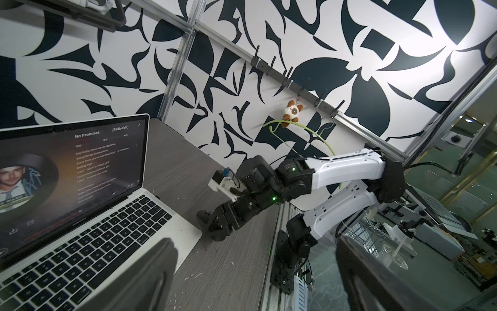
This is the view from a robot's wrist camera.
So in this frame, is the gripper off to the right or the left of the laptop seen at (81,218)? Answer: Right
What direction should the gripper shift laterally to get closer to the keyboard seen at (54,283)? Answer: Left
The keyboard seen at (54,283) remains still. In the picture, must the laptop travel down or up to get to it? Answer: Down
